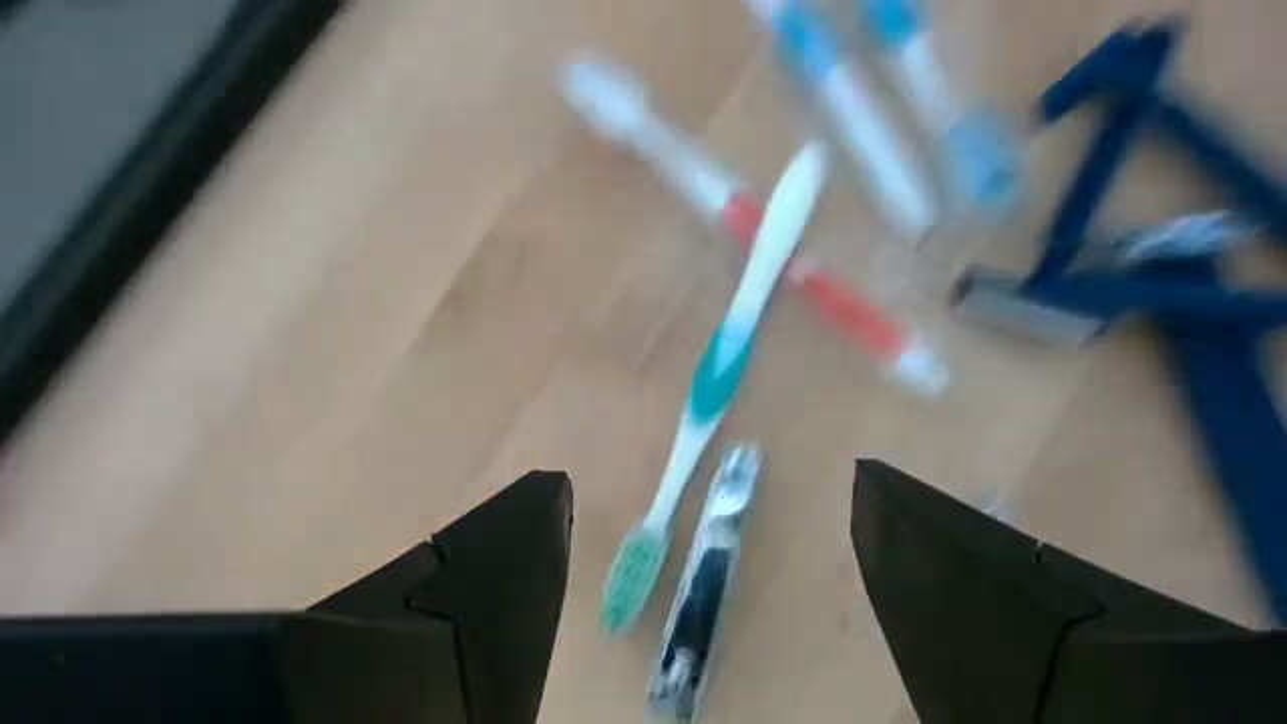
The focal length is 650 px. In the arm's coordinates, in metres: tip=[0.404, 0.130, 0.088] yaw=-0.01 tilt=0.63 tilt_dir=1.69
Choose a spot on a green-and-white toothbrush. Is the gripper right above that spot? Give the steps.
Green-and-white toothbrush: pixel (734, 344)
Where the gripper would land: (714, 512)
Offset right in the picture ≈ 0.008 m
Offset up in the picture ≈ 0.048 m
Picture right, in the arm's axes = (cos(yaw), sin(yaw)) = (cos(-0.01), sin(-0.01)) = (1.000, -0.010)
Picture up, in the arm's axes = (-sin(yaw), cos(yaw)) = (0.010, 1.000)
Move = offset right × picture right + offset up × picture up = 0.008 × (1.000, -0.010) + 0.048 × (0.010, 1.000) = (0.008, 0.048) m
New position = tip + move = (0.404, 0.130) + (0.008, 0.048) = (0.412, 0.178) m
Length of the move = √(0.008² + 0.048²) = 0.049 m
Lined up (within 0.02 m)? 0.049 ≥ 0.02, so no
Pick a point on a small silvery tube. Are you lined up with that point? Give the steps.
Small silvery tube: pixel (700, 584)
Where the gripper would land: (714, 512)
Offset right in the picture ≈ -0.005 m
Offset up in the picture ≈ -0.019 m
Picture right, in the arm's axes = (cos(yaw), sin(yaw)) = (cos(-0.01), sin(-0.01)) = (1.000, -0.010)
Picture up, in the arm's axes = (-sin(yaw), cos(yaw)) = (0.010, 1.000)
Move = offset right × picture right + offset up × picture up = -0.005 × (1.000, -0.010) + (-0.019) × (0.010, 1.000) = (-0.005, -0.019) m
New position = tip + move = (0.404, 0.130) + (-0.005, -0.019) = (0.399, 0.111) m
Length of the move = √((-0.005)² + (-0.019)²) = 0.01965 m
Lined up (within 0.02 m)? 0.01965 < 0.02, so yes
